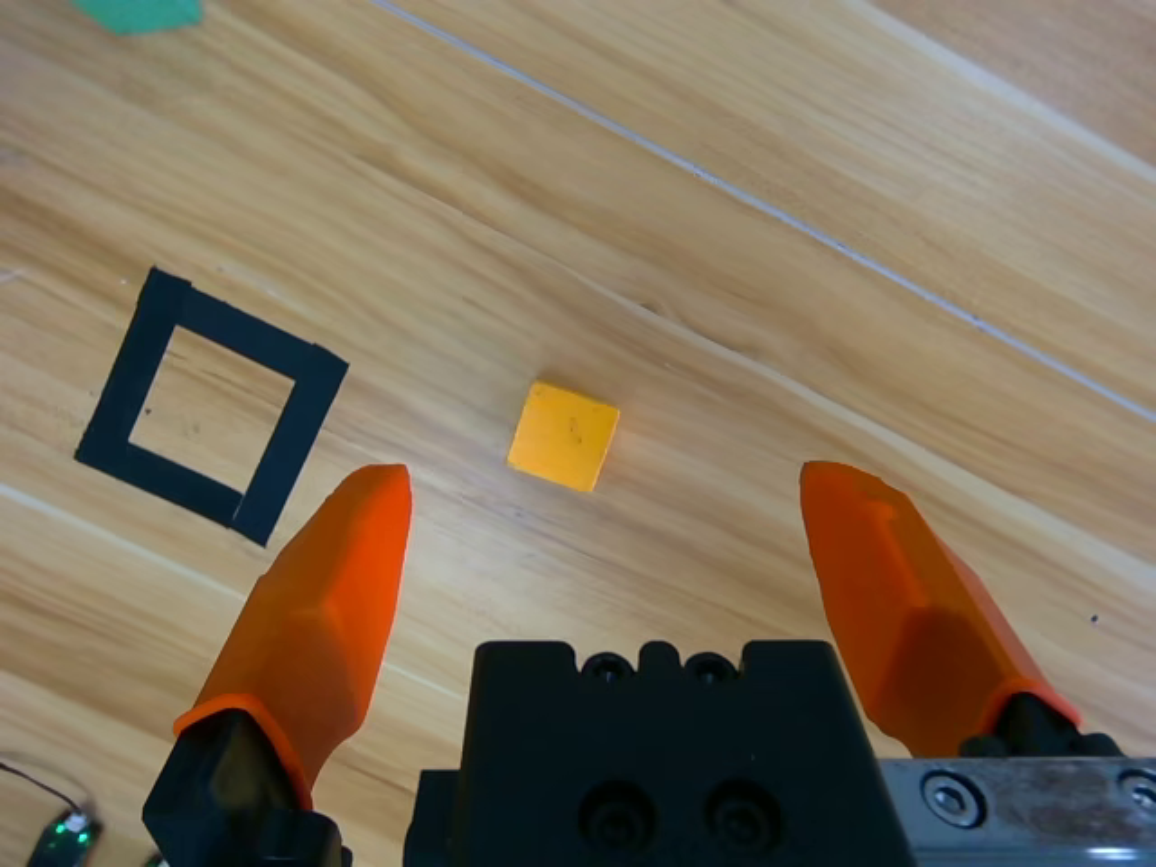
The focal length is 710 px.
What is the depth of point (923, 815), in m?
0.07
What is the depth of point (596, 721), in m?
0.07
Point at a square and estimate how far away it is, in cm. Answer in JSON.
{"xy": [170, 302], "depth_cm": 33.4}
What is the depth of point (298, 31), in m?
0.32
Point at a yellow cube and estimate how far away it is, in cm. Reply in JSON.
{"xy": [564, 434], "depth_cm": 30.8}
